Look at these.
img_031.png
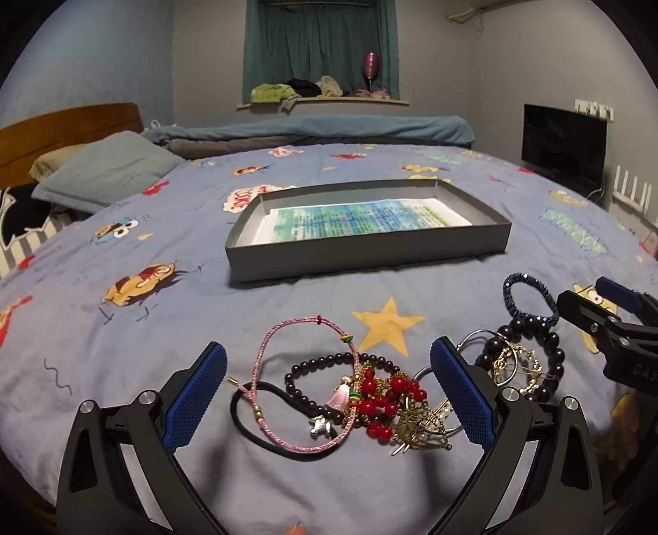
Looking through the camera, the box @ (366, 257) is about 21.8 cm away.
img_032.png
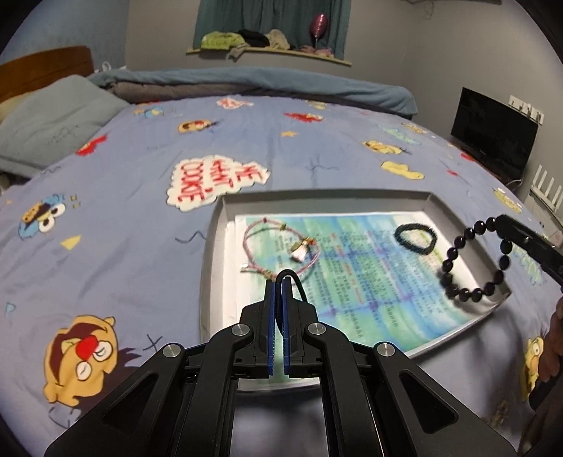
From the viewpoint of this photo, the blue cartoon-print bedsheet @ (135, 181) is 28.4 cm away.
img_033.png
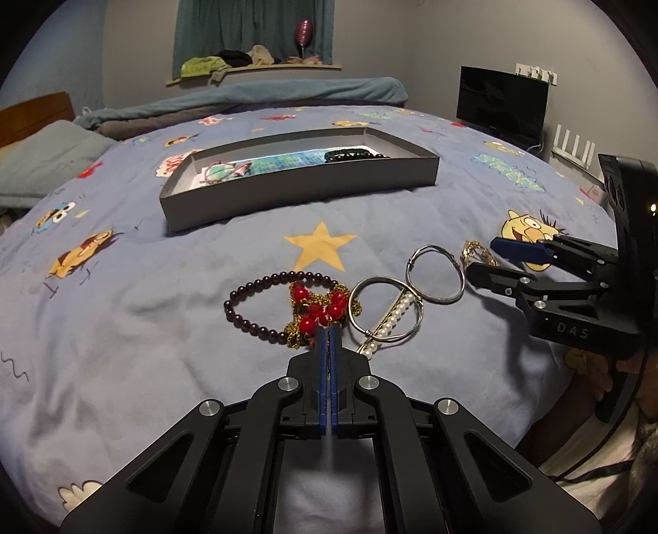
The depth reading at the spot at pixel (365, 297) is 15.6 cm.
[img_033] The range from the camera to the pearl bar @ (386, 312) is 15.0 cm.
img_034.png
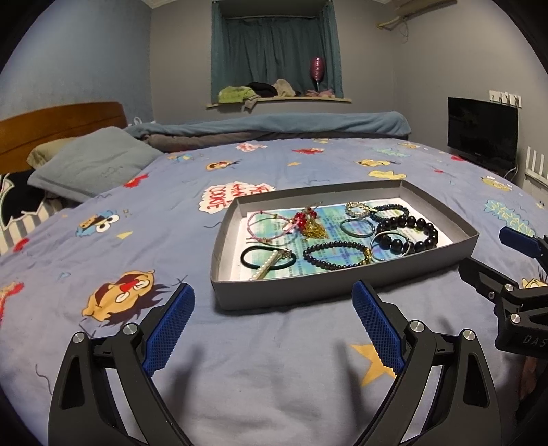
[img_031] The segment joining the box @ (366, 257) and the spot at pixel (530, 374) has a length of 16.6 cm.
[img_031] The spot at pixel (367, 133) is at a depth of 110.9 cm.
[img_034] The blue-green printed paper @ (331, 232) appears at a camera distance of 26.3 cm.
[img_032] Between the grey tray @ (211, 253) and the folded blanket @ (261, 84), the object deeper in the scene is the folded blanket.
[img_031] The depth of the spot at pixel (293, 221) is 33.9 cm.
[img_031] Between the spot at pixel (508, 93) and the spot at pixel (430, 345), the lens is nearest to the spot at pixel (430, 345).
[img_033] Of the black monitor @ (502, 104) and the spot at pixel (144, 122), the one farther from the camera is the black monitor @ (502, 104).
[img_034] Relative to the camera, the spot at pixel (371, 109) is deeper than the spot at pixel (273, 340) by 189.7 cm.
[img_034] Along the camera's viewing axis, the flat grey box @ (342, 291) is 16.4 cm out.
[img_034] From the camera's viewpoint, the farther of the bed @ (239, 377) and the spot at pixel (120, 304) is the spot at pixel (120, 304).
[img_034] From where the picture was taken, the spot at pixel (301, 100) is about 200.5 cm away.
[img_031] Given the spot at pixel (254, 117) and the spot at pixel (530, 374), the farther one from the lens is the spot at pixel (254, 117).
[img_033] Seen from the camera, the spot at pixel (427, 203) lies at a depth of 22.6 cm.
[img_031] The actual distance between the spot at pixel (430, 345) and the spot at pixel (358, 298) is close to 6.6 cm.
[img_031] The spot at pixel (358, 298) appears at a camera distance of 19.5 cm.
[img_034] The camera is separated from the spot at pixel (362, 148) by 80.0 cm.
